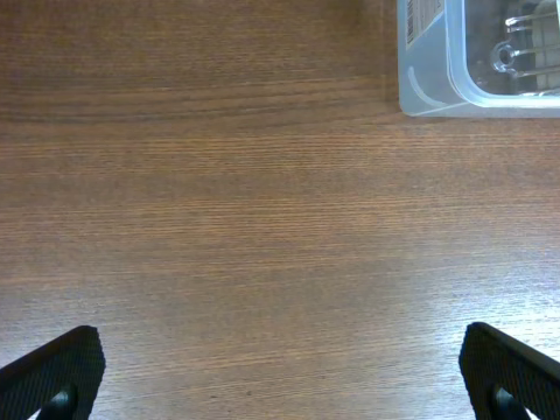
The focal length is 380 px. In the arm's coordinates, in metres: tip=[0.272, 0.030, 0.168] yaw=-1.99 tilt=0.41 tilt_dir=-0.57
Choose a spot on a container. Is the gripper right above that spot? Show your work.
Container: at (515, 58)
Where the gripper would land: (266, 245)
Error right in the picture: about 0.182 m
Error up in the picture: about 0.139 m
Picture right, in the arm's axes = (cos(yaw), sin(yaw)) = (cos(-1.99), sin(-1.99)) = (-0.407, -0.913)
Picture up, in the arm's axes = (-sin(yaw), cos(yaw)) = (0.913, -0.407)
Move = error right * picture right + error up * picture up = 0.182 * (-0.407, -0.913) + 0.139 * (0.913, -0.407) = (0.053, -0.223) m
Goal = tip + move = (0.272, 0.030) + (0.053, -0.223) = (0.325, -0.193) m
Length of the move = sqrt(0.053^2 + (-0.223)^2) = 0.229 m
Lined up (within 0.02 m)? 0.229 >= 0.02, so no
